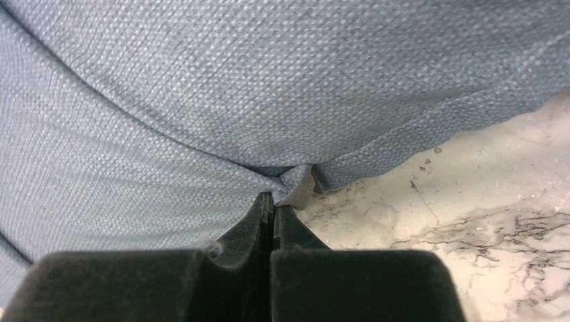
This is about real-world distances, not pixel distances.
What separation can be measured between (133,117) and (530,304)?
0.305 meters

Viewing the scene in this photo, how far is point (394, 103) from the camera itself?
5.84 inches

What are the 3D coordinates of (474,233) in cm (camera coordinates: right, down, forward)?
(15.1, 5.8, 23.3)

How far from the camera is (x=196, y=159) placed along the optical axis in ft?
0.530

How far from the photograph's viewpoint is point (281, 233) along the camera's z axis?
0.092 meters

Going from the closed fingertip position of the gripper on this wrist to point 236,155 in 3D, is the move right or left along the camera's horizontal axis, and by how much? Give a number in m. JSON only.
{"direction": "left", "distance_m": 0.023}

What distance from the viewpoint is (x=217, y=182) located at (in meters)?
0.171

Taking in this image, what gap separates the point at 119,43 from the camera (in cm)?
13.6

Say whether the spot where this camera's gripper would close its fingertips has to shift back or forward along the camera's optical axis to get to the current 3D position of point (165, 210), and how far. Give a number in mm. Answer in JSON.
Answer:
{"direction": "forward", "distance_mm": 38}

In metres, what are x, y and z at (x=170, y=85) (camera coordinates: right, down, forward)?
(-0.057, -0.038, 0.143)

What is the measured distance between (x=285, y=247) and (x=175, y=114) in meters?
0.104

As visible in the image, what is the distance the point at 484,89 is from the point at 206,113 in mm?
145

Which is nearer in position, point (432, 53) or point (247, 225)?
point (247, 225)

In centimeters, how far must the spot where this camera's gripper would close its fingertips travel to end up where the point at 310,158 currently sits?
4.0

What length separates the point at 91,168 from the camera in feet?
0.565

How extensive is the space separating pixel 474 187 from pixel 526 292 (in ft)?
0.285

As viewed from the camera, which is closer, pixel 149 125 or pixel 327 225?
pixel 149 125

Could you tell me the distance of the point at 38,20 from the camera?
5.47 inches

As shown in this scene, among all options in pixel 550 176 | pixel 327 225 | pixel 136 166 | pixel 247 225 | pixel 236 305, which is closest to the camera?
pixel 236 305

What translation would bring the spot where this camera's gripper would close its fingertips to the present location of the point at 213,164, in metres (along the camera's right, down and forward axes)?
(-0.036, -0.018, 0.014)

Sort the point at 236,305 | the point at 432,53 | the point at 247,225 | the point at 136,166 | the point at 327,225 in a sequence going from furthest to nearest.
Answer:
the point at 327,225, the point at 136,166, the point at 432,53, the point at 247,225, the point at 236,305

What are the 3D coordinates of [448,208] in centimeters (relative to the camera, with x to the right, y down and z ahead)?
(13.4, 3.8, 24.1)

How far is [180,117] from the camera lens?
0.152m

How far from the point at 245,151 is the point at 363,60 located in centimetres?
7.9

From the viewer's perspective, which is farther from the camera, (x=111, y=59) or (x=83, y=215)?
(x=83, y=215)

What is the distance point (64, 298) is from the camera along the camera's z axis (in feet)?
0.101

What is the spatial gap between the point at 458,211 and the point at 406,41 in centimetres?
16.7
